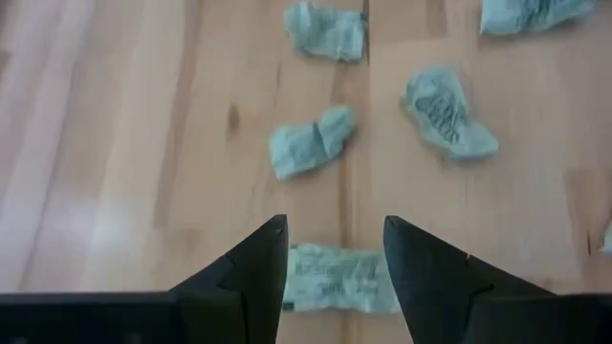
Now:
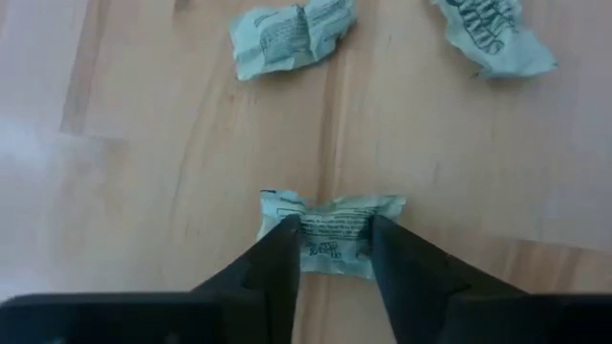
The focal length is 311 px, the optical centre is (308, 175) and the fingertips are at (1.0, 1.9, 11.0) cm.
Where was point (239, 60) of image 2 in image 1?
[276, 165]
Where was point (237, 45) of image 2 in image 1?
[273, 154]
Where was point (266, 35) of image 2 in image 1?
[293, 146]
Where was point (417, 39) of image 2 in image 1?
[400, 137]
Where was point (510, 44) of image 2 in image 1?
[464, 135]
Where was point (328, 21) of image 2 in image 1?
[335, 133]
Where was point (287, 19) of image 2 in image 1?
[307, 134]
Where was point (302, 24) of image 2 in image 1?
[318, 136]
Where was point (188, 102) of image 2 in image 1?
[242, 196]
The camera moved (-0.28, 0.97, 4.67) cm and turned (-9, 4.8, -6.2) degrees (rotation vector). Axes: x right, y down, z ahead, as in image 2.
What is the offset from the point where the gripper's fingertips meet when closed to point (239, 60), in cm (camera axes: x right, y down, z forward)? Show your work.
Match in image 1: (276, 165)
Lens distortion: small
With the camera's turn undone = (276, 165) rotated by (9, -4.8, 6.2) degrees = (253, 110)
Disparity in y = 110 - 60 = 50 px
Pixels from centre = 110 - 175 = -65 px
Depth = (focal length * move down - pixels from centre * move ahead) / disparity = (311 * 0.97 - (-65) * 4.67) / 50 = (301.67 - (-303.55)) / 50 = 605.22 / 50 = 12.1 cm
Right of the camera = (x - centre x) * depth / focal length = (239 - 308) * 12.1 / 311 = -2.7 cm
Down from the camera = (y - centre y) * depth / focal length = (60 - 175) * 12.1 / 311 = -4.5 cm
From the fingertips = (right, down, depth) - fingertips = (-2.7, -4.5, 12.1) - (1.0, 1.9, 11.0) = (-3.7, -6.4, 1.1) cm
Between the fingers? no
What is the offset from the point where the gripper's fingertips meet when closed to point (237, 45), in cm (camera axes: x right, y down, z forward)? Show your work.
Match in image 1: (273, 154)
Lens distortion: small
With the camera's turn undone = (273, 154) rotated by (9, -4.8, 6.2) degrees = (250, 98)
Disparity in y = 98 - 45 = 53 px
Pixels from centre = 98 - 175 = -77 px
Depth = (focal length * move down - pixels from centre * move ahead) / disparity = (311 * 0.97 - (-77) * 4.67) / 53 = (301.67 - (-359.59)) / 53 = 661.26 / 53 = 12.5 cm
Right of the camera = (x - centre x) * depth / focal length = (237 - 308) * 12.5 / 311 = -2.9 cm
Down from the camera = (y - centre y) * depth / focal length = (45 - 175) * 12.5 / 311 = -5.2 cm
From the fingertips = (right, down, depth) - fingertips = (-2.9, -5.2, 12.5) - (1.0, 1.9, 11.0) = (-3.9, -7.1, 1.5) cm
Between the fingers? no
